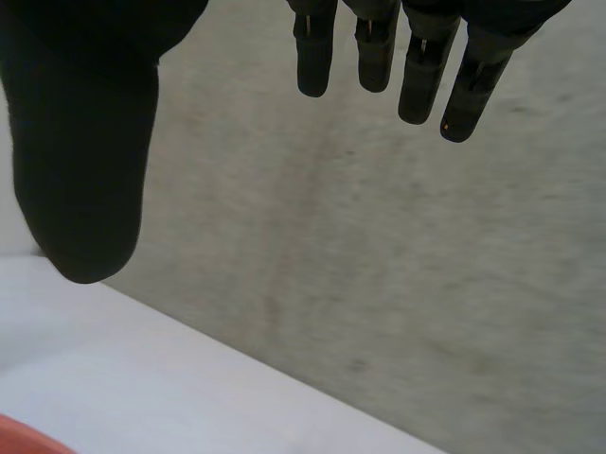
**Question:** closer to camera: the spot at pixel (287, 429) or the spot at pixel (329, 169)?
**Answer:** spot at pixel (287, 429)

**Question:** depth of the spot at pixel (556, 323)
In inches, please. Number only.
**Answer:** 22

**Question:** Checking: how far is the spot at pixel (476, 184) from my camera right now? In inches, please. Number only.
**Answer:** 24

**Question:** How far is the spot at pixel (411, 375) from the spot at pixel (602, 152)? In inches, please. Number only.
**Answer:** 18

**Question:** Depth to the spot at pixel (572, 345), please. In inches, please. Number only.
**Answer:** 22

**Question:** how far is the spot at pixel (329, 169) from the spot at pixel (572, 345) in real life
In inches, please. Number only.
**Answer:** 19

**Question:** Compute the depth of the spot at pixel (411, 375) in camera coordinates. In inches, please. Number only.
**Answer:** 25

